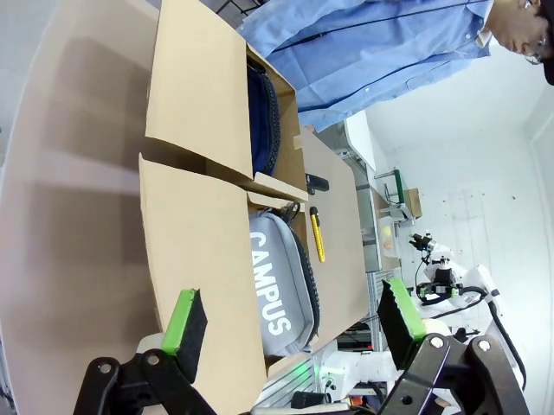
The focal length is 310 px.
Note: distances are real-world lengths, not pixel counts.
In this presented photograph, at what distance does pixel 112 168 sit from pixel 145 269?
0.397 ft

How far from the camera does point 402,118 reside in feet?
9.294

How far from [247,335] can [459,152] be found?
11.149 feet

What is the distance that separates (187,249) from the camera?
24.4 cm

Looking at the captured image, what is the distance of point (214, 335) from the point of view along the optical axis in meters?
0.265

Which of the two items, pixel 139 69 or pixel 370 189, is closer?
pixel 139 69

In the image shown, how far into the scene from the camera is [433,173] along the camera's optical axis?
122.66 inches

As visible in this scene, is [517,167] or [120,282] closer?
[120,282]

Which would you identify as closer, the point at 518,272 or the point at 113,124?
the point at 113,124

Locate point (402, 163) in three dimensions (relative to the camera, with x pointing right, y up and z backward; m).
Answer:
(1.428, 0.547, -3.339)

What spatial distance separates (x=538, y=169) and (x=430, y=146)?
1.276m

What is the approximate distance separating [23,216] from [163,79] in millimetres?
182

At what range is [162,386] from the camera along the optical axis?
7.7 cm

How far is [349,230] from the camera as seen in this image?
107.8cm

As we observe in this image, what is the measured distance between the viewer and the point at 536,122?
7.332 ft

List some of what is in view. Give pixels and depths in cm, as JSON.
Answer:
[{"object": "grey pouch", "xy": [278, 299], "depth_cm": 40.3}, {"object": "yellow utility knife", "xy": [318, 233], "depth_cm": 80.5}, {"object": "navy pouch", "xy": [265, 120], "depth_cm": 48.0}, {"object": "black stapler", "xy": [318, 182], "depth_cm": 77.4}, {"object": "table", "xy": [52, 174], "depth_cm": 24.9}]

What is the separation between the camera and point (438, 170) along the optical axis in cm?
308.6

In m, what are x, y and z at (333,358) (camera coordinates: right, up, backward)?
(0.203, -0.522, -1.026)
